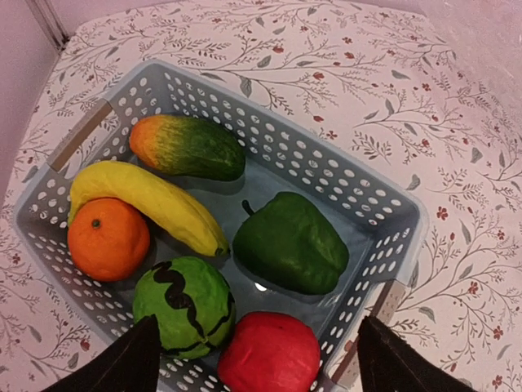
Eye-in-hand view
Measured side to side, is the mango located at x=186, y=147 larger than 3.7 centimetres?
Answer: yes
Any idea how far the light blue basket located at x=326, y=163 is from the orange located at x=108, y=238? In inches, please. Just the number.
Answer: 7.2
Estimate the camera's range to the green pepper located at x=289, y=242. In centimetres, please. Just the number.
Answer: 19.3
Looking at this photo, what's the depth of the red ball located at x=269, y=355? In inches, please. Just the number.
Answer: 6.2
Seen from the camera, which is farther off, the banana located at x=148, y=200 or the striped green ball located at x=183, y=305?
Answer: banana
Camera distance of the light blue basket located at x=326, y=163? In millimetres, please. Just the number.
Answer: 218
